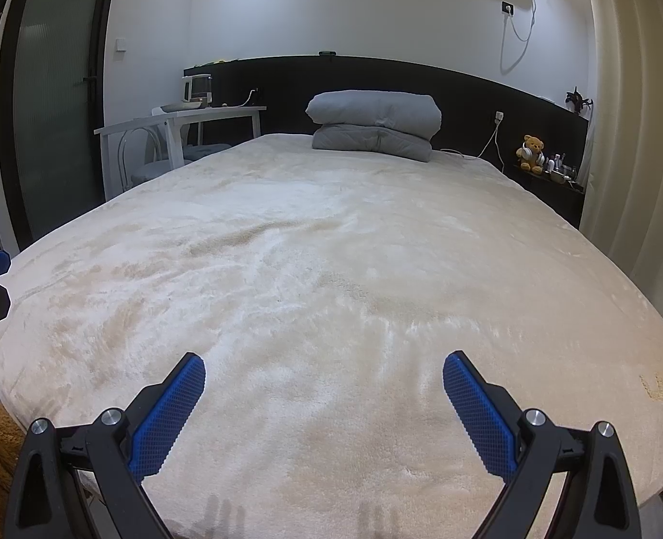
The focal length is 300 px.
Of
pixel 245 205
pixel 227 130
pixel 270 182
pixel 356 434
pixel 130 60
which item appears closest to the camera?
pixel 356 434

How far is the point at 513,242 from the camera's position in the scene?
0.535 meters

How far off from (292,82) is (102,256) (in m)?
1.787

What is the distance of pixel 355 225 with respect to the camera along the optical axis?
525 millimetres

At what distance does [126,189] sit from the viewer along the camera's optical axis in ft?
4.268

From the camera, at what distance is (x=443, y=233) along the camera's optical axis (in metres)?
0.531

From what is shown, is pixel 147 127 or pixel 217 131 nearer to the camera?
pixel 147 127

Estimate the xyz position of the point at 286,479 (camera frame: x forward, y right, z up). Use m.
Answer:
(0.175, -0.032, -0.154)

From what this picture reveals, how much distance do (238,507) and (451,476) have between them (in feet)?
0.536

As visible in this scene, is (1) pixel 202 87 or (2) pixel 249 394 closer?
(2) pixel 249 394

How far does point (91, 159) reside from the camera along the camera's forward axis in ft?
3.686

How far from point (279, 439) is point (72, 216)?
163.6 cm

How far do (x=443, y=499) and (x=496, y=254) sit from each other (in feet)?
1.416

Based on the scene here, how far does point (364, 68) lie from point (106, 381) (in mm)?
1991

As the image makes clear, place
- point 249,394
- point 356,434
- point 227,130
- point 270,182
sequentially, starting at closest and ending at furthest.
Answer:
point 356,434
point 249,394
point 270,182
point 227,130

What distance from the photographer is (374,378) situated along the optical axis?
0.247 metres

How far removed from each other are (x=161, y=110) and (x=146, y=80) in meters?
0.725

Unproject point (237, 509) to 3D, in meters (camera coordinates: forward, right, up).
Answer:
(0.153, -0.067, -0.175)

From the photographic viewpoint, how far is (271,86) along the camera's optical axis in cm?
170.1

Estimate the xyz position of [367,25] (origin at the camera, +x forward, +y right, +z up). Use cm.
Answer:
(143.8, 25.0, 160.3)

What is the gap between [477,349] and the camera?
278 millimetres

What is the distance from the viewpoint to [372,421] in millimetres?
213

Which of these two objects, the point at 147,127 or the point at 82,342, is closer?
the point at 82,342
